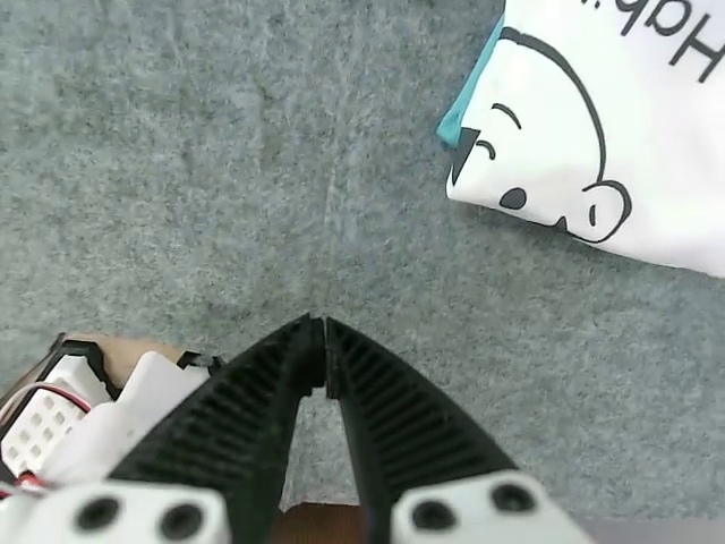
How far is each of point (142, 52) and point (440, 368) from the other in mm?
196

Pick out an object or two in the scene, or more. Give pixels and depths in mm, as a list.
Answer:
- white shirt [612, 124]: 189 mm

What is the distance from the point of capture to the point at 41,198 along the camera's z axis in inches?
8.58

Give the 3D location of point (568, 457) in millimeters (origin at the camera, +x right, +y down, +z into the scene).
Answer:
(120, 109, 294)

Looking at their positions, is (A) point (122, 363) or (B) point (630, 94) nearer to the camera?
(B) point (630, 94)

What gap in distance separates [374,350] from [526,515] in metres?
0.054

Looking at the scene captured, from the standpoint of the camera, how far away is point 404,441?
94 millimetres

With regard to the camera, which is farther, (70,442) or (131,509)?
(70,442)

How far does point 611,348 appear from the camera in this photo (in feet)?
0.898

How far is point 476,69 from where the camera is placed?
0.680ft

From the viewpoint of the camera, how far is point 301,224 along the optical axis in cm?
23.2

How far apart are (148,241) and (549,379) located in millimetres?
212

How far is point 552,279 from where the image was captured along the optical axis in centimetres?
25.6

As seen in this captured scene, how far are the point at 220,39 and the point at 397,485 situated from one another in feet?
0.603

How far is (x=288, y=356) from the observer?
0.382 feet

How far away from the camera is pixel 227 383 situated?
106 millimetres

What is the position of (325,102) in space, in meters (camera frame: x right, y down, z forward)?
(-0.013, -0.069, 0.217)

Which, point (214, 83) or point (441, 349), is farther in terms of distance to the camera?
point (441, 349)
